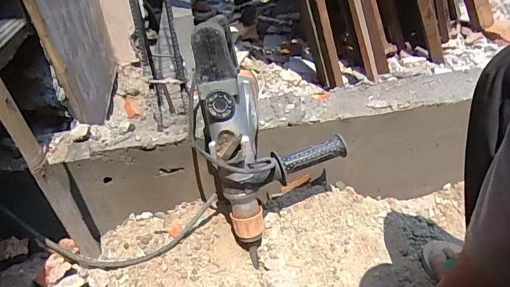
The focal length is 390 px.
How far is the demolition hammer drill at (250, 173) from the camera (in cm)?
65.6
